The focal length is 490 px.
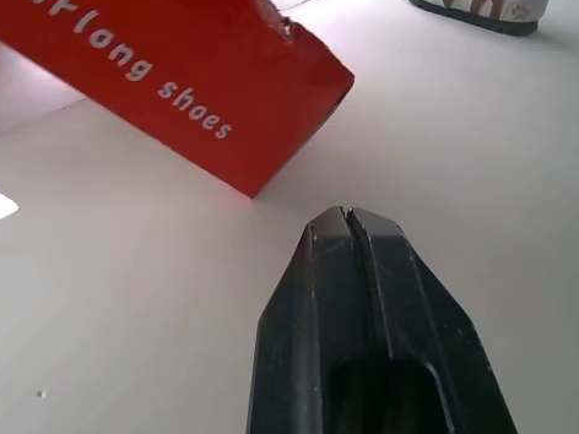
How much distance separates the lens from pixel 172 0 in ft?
0.454

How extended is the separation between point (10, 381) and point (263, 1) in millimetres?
144

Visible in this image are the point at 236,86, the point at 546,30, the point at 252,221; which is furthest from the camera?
the point at 546,30

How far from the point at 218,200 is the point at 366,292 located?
156 millimetres

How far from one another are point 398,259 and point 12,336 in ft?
0.478

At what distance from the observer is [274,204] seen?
219mm

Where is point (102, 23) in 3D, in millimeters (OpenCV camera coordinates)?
(-53, -55, 136)

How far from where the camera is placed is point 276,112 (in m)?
0.182

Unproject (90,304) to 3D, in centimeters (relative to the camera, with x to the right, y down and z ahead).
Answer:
(-7.1, 3.1, 17.5)

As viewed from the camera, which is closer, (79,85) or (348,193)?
(79,85)

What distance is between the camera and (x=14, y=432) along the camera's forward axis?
0.461 ft

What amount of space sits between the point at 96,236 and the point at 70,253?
12mm

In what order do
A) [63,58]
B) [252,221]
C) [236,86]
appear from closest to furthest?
1. [63,58]
2. [236,86]
3. [252,221]

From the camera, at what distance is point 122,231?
202 millimetres

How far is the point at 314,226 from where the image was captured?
0.288 feet

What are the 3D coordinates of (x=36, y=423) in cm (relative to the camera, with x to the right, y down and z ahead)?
(-7.3, 6.0, 14.2)

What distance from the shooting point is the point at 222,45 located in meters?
0.156

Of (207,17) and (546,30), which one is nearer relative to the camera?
(207,17)

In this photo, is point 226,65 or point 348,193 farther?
point 348,193

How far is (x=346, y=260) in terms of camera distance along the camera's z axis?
72mm

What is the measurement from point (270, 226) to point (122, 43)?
95 millimetres

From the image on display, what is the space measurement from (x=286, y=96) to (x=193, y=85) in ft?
0.116

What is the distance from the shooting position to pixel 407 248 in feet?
0.247
